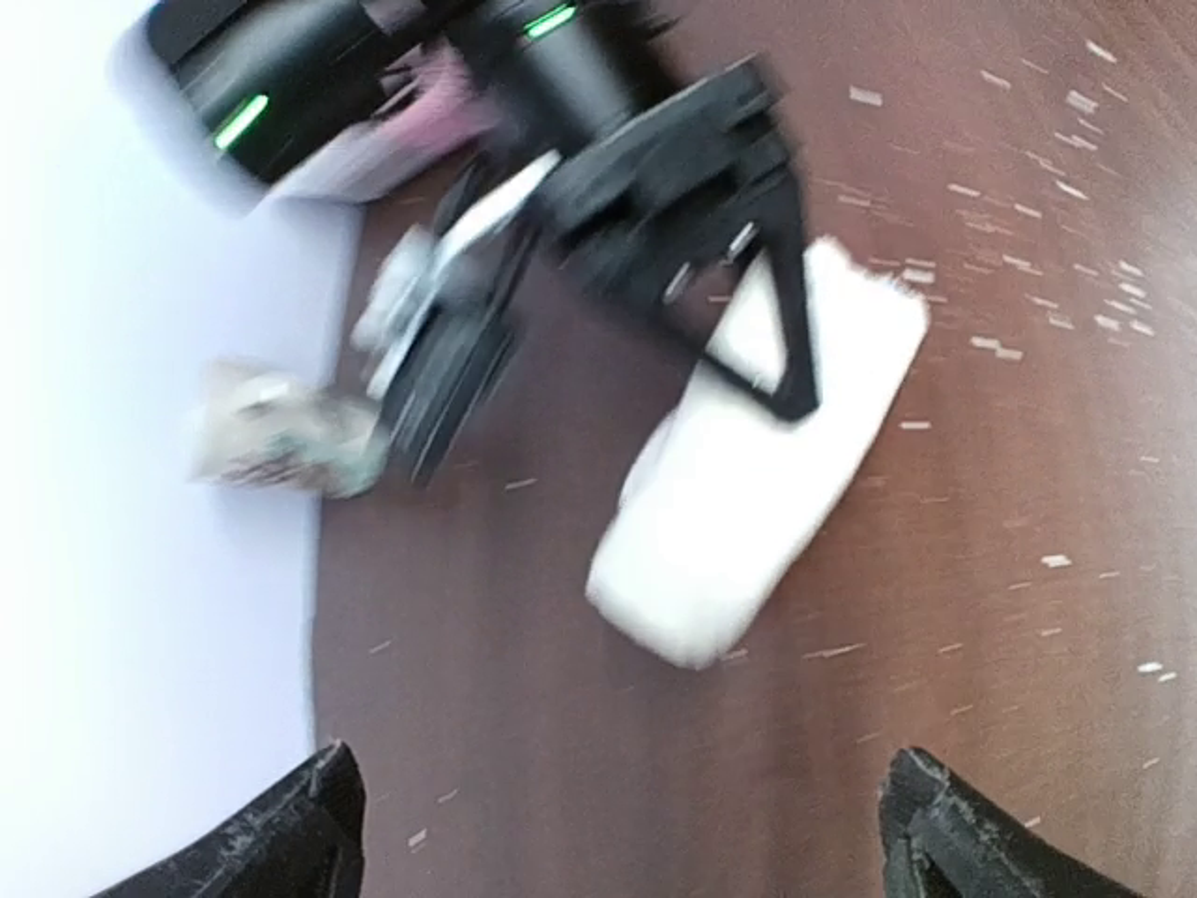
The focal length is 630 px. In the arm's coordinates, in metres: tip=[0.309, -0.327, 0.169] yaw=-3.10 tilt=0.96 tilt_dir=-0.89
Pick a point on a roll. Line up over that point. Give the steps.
Roll: pixel (749, 487)
Where the gripper would land: (898, 704)
Error right in the picture ≈ -0.023 m
Error up in the picture ≈ 0.073 m
Picture right, in the arm's axes = (cos(yaw), sin(yaw)) = (cos(-3.10), sin(-3.10)) = (-0.999, -0.042)
Picture up, in the arm's axes = (-sin(yaw), cos(yaw)) = (0.042, -0.999)
Move = error right × picture right + error up × picture up = -0.023 × (-0.999, -0.042) + 0.073 × (0.042, -0.999) = (0.026, -0.072) m
Goal = tip + move = (0.309, -0.327) + (0.026, -0.072) = (0.335, -0.399) m
Length of the move = √(0.026² + (-0.072)²) = 0.077 m
Lined up before the move (within 0.02 m)? 0.077 ≥ 0.02, so no
